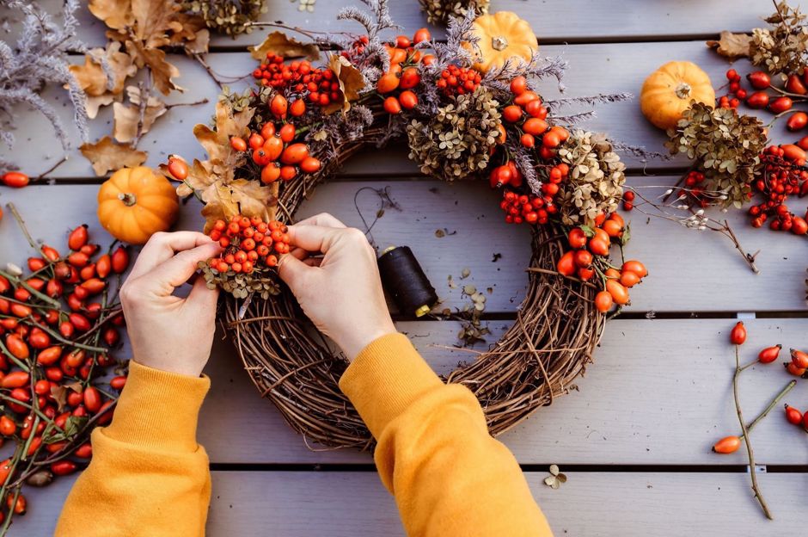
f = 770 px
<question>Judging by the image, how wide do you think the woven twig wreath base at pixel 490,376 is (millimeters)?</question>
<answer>roughly 293 millimetres</answer>
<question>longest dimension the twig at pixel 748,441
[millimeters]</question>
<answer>About 151 millimetres.</answer>
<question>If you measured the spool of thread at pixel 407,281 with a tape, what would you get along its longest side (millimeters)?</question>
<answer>My estimate is 64 millimetres.</answer>
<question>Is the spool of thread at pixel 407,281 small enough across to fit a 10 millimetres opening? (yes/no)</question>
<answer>No</answer>
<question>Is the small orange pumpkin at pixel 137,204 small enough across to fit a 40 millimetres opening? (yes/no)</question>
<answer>No</answer>
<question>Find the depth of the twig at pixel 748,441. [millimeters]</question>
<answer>Roughly 672 millimetres.</answer>
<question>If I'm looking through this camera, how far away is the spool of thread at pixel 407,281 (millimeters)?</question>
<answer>660 millimetres from the camera.</answer>
